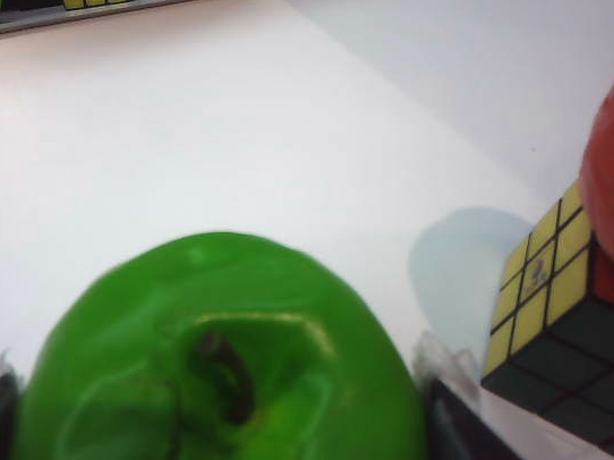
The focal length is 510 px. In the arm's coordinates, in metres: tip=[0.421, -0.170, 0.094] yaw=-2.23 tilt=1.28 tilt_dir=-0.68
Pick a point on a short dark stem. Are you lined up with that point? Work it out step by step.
Short dark stem: at (241, 408)
Going straight down, the gripper lands at: (215, 395)
Gap right in the picture ≈ 0.004 m
Gap up in the picture ≈ -0.007 m
Picture right, in the arm's axes = (cos(yaw), sin(yaw)) = (cos(-2.23), sin(-2.23)) = (-0.612, -0.790)
Picture up, in the arm's axes = (-sin(yaw), cos(yaw)) = (0.790, -0.612)
Move = gap right × picture right + gap up × picture up = 0.004 × (-0.612, -0.790) + (-0.007) × (0.790, -0.612) = (-0.008, 0.001) m
New position = tip + move = (0.421, -0.170) + (-0.008, 0.001) = (0.413, -0.169) m
Length of the move = √((-0.008)² + 0.001²) = 0.008 m
Lined up (within 0.02 m)? 0.008 < 0.02, so yes
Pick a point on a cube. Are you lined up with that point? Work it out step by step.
Cube: at (552, 355)
Going straight down, the gripper lands at: (215, 395)
Gap right in the picture ≈ 0.091 m
Gap up in the picture ≈ 0.028 m
Picture right, in the arm's axes = (cos(yaw), sin(yaw)) = (cos(-2.23), sin(-2.23)) = (-0.612, -0.790)
Picture up, in the arm's axes = (-sin(yaw), cos(yaw)) = (0.790, -0.612)
Move = gap right × picture right + gap up × picture up = 0.091 × (-0.612, -0.790) + 0.028 × (0.790, -0.612) = (-0.034, -0.089) m
New position = tip + move = (0.421, -0.170) + (-0.034, -0.089) = (0.387, -0.259) m
Length of the move = √((-0.034)² + (-0.089)²) = 0.095 m
Lined up (within 0.02 m)? 0.095 ≥ 0.02, so no
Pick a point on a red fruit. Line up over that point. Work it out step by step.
Red fruit: at (599, 170)
Going straight down, the gripper lands at: (215, 395)
Gap right in the picture ≈ 0.081 m
Gap up in the picture ≈ 0.045 m
Picture right, in the arm's axes = (cos(yaw), sin(yaw)) = (cos(-2.23), sin(-2.23)) = (-0.612, -0.790)
Picture up, in the arm's axes = (-sin(yaw), cos(yaw)) = (0.790, -0.612)
Move = gap right × picture right + gap up × picture up = 0.081 × (-0.612, -0.790) + 0.045 × (0.790, -0.612) = (-0.014, -0.092) m
New position = tip + move = (0.421, -0.170) + (-0.014, -0.092) = (0.407, -0.262) m
Length of the move = √((-0.014)² + (-0.092)²) = 0.093 m
Already lined up (within 0.02 m)? 0.093 ≥ 0.02, so no
